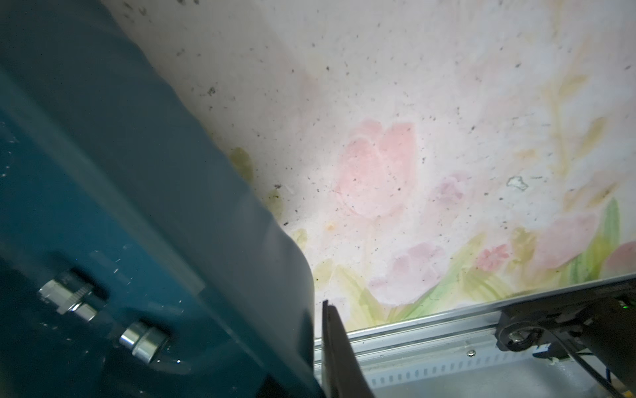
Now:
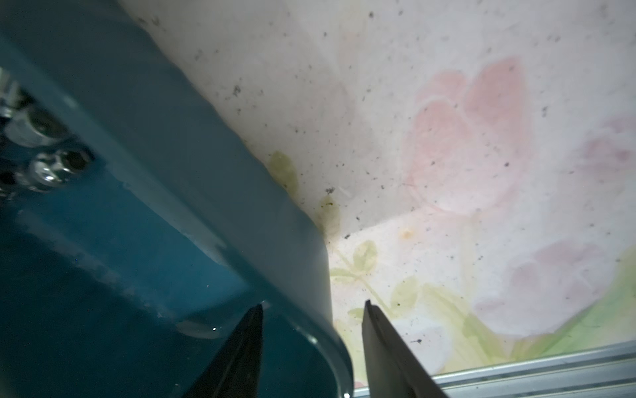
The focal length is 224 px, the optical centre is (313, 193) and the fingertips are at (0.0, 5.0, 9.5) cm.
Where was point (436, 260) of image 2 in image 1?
[348, 248]
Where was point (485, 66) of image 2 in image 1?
[394, 123]
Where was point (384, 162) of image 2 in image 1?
[321, 172]
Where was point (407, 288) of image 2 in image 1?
[325, 267]
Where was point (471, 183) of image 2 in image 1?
[377, 197]
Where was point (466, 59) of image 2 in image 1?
[384, 116]
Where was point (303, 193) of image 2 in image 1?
[256, 185]
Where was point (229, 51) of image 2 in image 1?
[210, 58]
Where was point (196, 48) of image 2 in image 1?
[180, 47]
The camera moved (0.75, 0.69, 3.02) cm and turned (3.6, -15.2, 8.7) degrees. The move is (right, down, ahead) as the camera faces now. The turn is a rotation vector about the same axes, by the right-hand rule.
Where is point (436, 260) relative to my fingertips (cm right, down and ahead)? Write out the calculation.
Same point in image 1: (348, 248)
Lens distortion: small
Without the rotation = (348, 248) rotated by (-3.6, 15.2, -8.7) degrees = (424, 257)
Shift in x = 424 - 436 = -12 px
Pixels from centre = 424 - 313 = 111 px
Depth = (focal length * move right - pixels from centre * move ahead) / shift = (224 * 0.75 - 111 * 3.02) / (-12) = (168 - 335.22) / (-12) = -167.22 / (-12) = 13.9 cm
Right of the camera: about 7.7 cm
Down from the camera: about 3.9 cm
From the fingertips = (right, down, depth) - fingertips = (7.7, 3.9, 13.9) - (0.0, 5.0, 9.5) = (7.7, -1.1, 4.4) cm
Is that point where the fingertips would close? no
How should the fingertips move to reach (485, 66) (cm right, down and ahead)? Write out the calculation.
Same point in image 1: (394, 123)
Lens distortion: small
Without the rotation = (394, 123) rotated by (-3.6, 15.2, -8.7) degrees = (455, 112)
Shift in y = 112 - 66 = 46 px
Pixels from centre = 112 - 193 = -81 px
Depth = (focal length * move down - pixels from centre * move ahead) / shift = (224 * 0.69 - (-81) * 3.02) / 46 = (154.56 - (-244.62)) / 46 = 399.18 / 46 = 8.7 cm
Right of the camera: about 6.7 cm
Down from the camera: about -4.6 cm
From the fingertips = (right, down, depth) - fingertips = (6.7, -4.6, 8.7) - (0.0, 5.0, 9.5) = (6.7, -9.6, -0.8) cm
Is that point where the fingertips would close? no
